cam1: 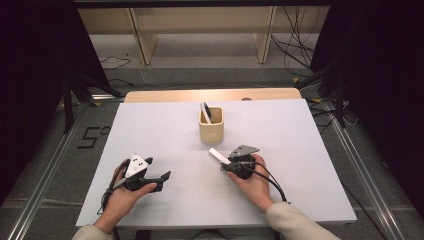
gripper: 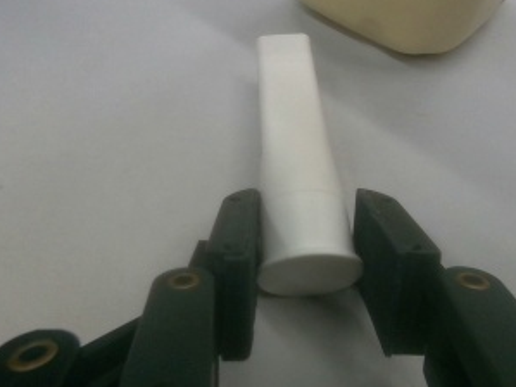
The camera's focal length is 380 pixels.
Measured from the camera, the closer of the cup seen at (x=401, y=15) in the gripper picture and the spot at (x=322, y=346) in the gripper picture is the spot at (x=322, y=346) in the gripper picture.
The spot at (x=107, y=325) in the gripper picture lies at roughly 10 cm from the camera.
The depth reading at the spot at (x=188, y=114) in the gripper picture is 14 cm.
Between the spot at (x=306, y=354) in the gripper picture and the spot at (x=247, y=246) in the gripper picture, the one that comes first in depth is the spot at (x=247, y=246) in the gripper picture.
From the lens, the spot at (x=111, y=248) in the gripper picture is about 11 cm away.
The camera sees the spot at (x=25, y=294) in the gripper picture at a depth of 11 cm.
